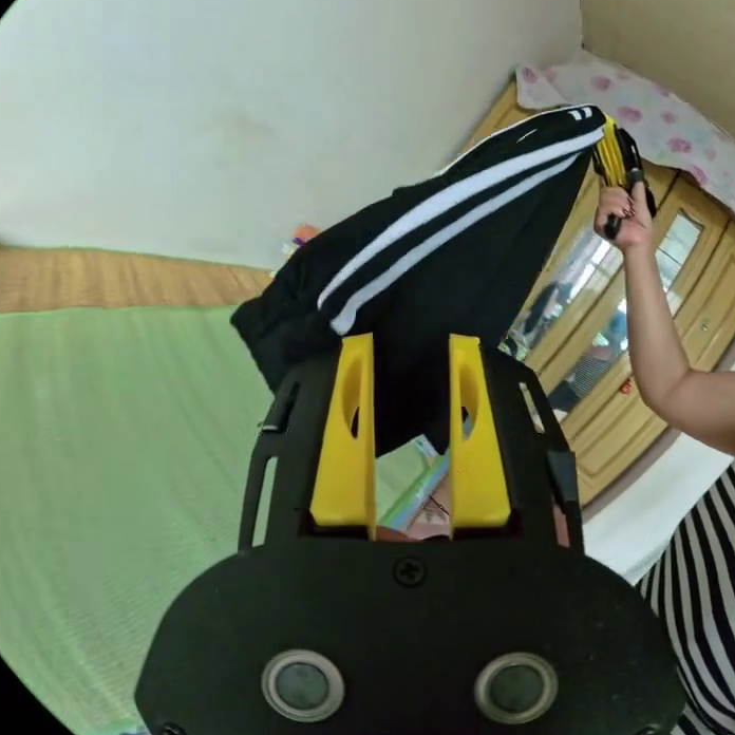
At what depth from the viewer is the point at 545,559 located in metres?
0.05

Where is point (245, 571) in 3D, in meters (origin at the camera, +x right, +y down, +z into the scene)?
(-0.026, 0.042, 0.051)

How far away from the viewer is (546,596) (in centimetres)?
4.0

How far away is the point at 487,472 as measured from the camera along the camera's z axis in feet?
0.23

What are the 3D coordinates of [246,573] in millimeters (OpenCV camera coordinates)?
(-26, 42, 51)

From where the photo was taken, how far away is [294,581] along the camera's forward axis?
49mm

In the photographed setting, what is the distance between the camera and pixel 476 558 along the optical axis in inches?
1.92

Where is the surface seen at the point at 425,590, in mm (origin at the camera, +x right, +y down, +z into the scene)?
(9, 42, 46)

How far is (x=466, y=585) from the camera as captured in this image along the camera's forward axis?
0.148 feet

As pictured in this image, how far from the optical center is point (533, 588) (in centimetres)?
4.2

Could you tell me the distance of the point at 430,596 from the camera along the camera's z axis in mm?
45

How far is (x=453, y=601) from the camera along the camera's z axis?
0.142 feet
